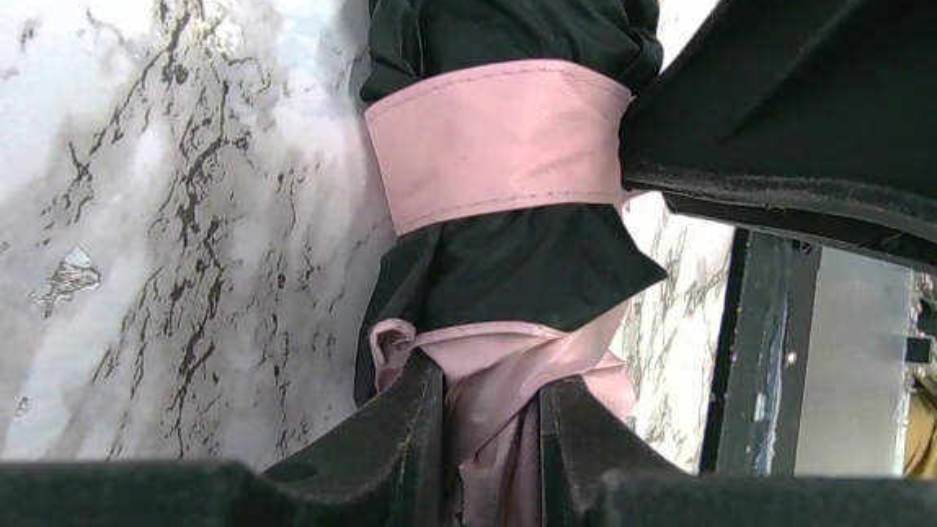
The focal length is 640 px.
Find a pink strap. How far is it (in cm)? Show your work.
Pixel: (506, 136)
Edge pixels: (377, 159), (617, 126)
Span in pixels = √((617 - 377)² + (159 - 126)²) = 242 px
Real span ≈ 5.4 cm
Depth = focal length · real span / span in pixels = 640 · 5.4 / 242 = 14.3 cm
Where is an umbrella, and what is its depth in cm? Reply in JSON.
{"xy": [513, 0], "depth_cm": 13.2}
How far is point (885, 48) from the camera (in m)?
0.113
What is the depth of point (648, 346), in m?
0.267
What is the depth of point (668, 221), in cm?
27.6
